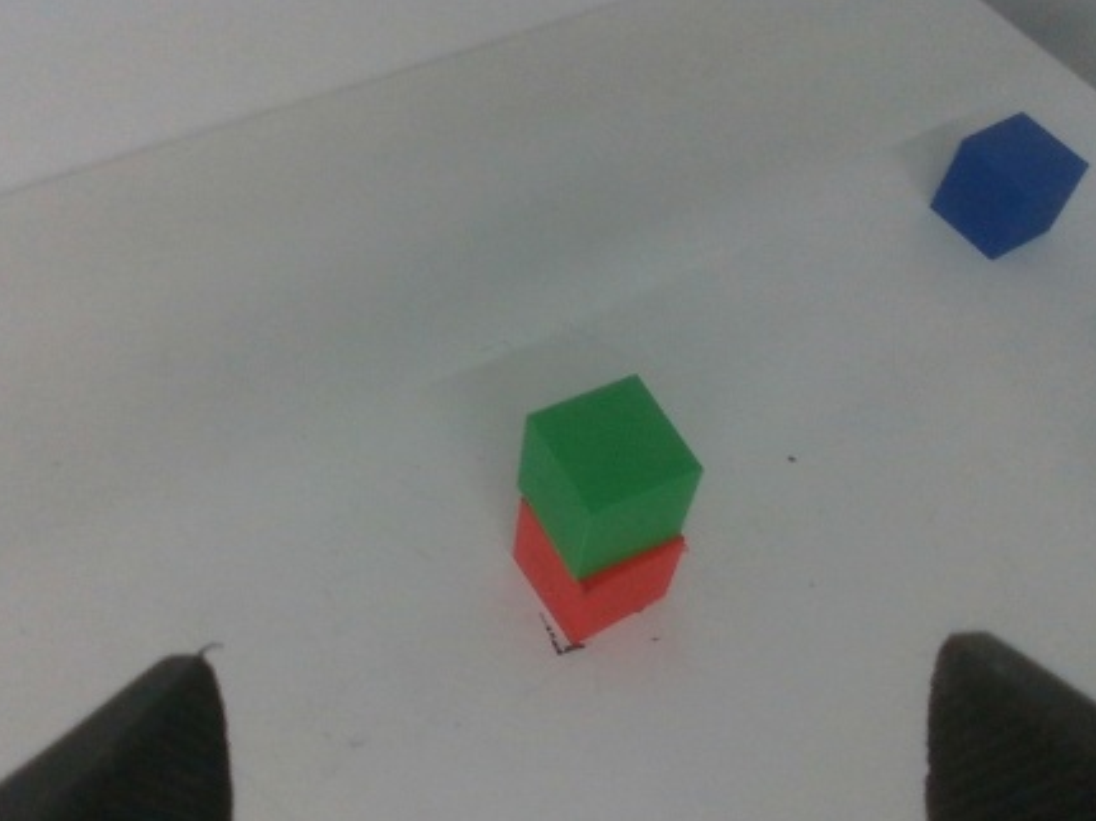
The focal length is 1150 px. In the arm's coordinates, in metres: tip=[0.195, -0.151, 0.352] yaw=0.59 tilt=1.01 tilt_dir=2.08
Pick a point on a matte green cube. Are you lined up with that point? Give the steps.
Matte green cube: at (609, 474)
Going straight down, the gripper lands: below the image
Error right in the image ≈ 0.046 m
Error up in the image ≈ 0.187 m
Image right, in the arm's axes = (cos(yaw), sin(yaw)) = (cos(0.59), sin(0.59)) = (0.831, 0.556)
Image up, in the arm's axes = (-sin(yaw), cos(yaw)) = (-0.556, 0.831)
Move = error right × image right + error up × image up = 0.046 × (0.831, 0.556) + 0.187 × (-0.556, 0.831) = (-0.066, 0.181) m
New position = tip + move = (0.195, -0.151) + (-0.066, 0.181) = (0.129, 0.030) m
Length of the move = √((-0.066)² + 0.181²) = 0.193 m
Lined up (within 0.02 m)? 0.193 ≥ 0.02, so no
